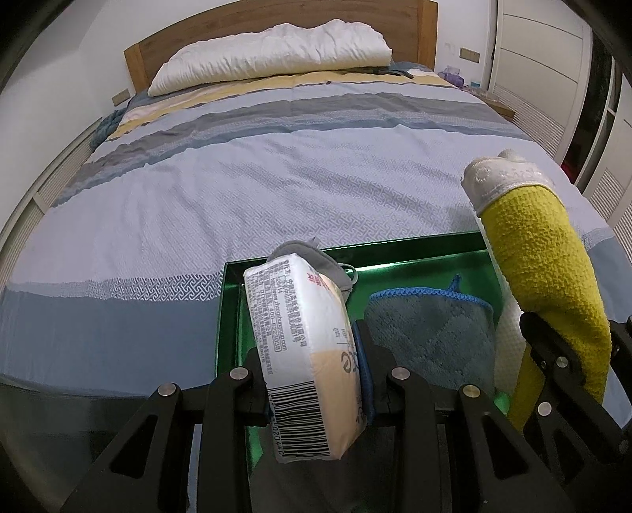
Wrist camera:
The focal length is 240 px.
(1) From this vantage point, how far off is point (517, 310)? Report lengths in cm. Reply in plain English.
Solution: Point (517, 310) sits about 13.5 centimeters away.
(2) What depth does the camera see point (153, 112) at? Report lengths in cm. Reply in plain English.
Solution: Maybe 70.9 centimeters.
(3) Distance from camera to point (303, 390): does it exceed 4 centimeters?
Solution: Yes
